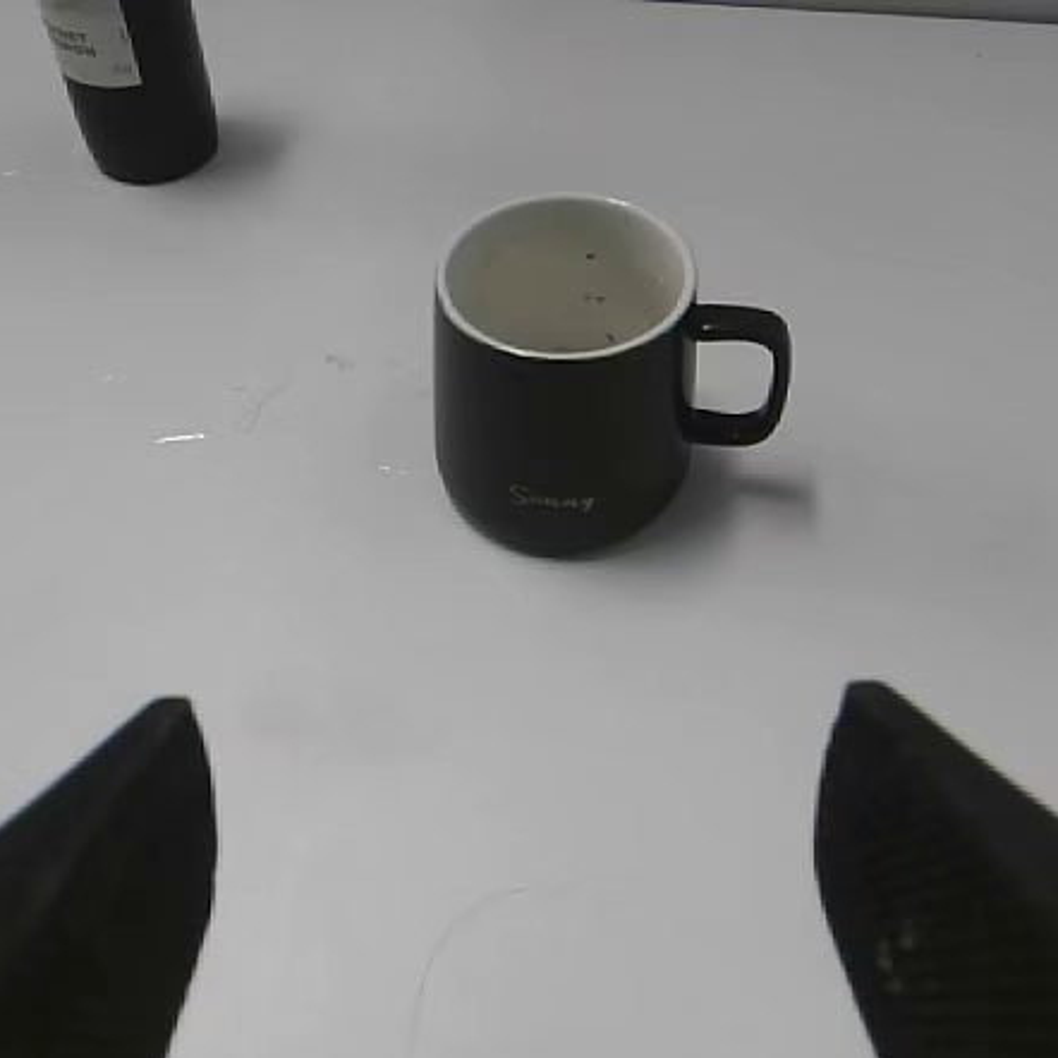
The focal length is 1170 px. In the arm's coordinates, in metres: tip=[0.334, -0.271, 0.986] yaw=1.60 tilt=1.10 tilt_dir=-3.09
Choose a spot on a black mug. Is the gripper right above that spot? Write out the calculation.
Black mug: pixel (568, 321)
Where the gripper would land: below the picture
Gap right in the picture ≈ 0.013 m
Gap up in the picture ≈ 0.262 m
Picture right, in the arm's axes = (cos(yaw), sin(yaw)) = (cos(1.60), sin(1.60)) = (-0.029, 1.000)
Picture up, in the arm's axes = (-sin(yaw), cos(yaw)) = (-1.000, -0.029)
Move = gap right × picture right + gap up × picture up = 0.013 × (-0.029, 1.000) + 0.262 × (-1.000, -0.029) = (-0.262, 0.005) m
New position = tip + move = (0.334, -0.271) + (-0.262, 0.005) = (0.072, -0.266) m
Length of the move = √((-0.262)² + 0.005²) = 0.262 m
Lined up (within 0.02 m)? 0.262 ≥ 0.02, so no
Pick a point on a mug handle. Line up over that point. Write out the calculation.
Mug handle: pixel (712, 321)
Where the gripper would land: below the picture
Gap right in the picture ≈ 0.055 m
Gap up in the picture ≈ 0.213 m
Picture right, in the arm's axes = (cos(yaw), sin(yaw)) = (cos(1.60), sin(1.60)) = (-0.029, 1.000)
Picture up, in the arm's axes = (-sin(yaw), cos(yaw)) = (-1.000, -0.029)
Move = gap right × picture right + gap up × picture up = 0.055 × (-0.029, 1.000) + 0.213 × (-1.000, -0.029) = (-0.215, 0.049) m
New position = tip + move = (0.334, -0.271) + (-0.215, 0.049) = (0.119, -0.222) m
Length of the move = √((-0.215)² + 0.049²) = 0.221 m
Lined up to begin with (within 0.02 m)? 0.221 ≥ 0.02, so no
